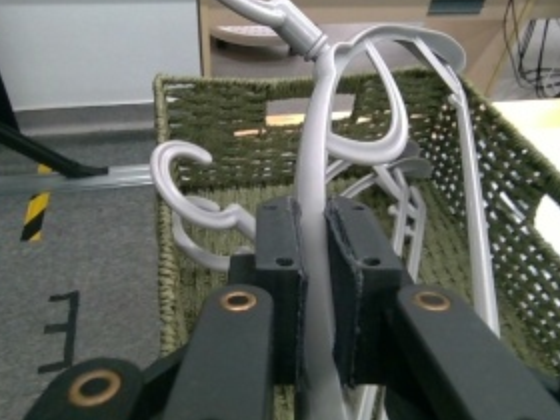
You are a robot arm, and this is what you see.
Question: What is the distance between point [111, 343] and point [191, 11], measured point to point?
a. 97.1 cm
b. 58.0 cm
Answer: a

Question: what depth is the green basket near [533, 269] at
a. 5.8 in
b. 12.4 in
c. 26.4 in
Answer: b

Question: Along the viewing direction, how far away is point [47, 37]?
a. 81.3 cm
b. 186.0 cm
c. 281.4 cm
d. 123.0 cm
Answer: d

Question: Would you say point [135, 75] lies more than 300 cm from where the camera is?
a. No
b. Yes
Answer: a

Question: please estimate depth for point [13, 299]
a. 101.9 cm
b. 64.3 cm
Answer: a

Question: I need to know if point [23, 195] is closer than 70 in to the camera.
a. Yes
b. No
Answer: a

